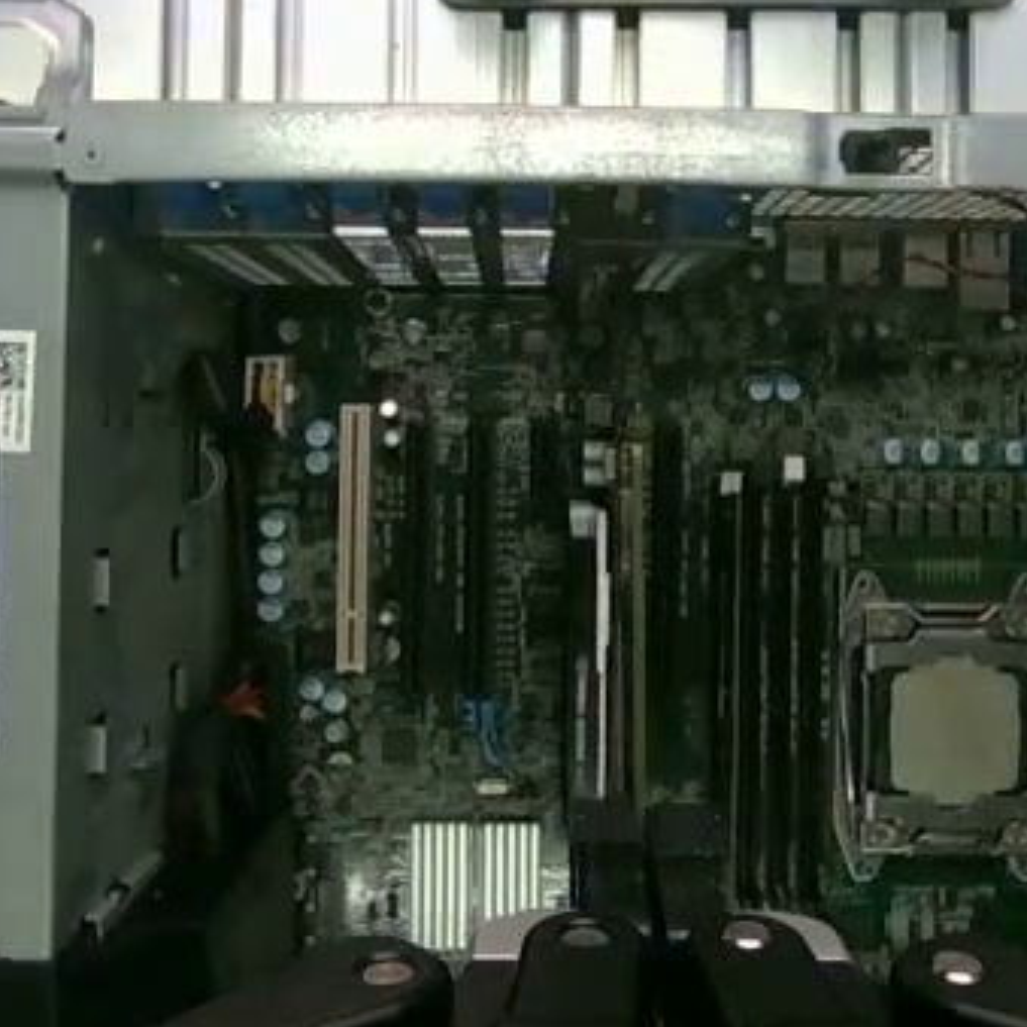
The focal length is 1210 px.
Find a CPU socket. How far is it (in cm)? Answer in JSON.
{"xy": [949, 764], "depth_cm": 39.3}
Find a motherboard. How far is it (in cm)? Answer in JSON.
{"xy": [801, 537], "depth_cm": 40.0}
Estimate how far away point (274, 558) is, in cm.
38.7
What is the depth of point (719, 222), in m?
0.29
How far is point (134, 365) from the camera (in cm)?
29.7
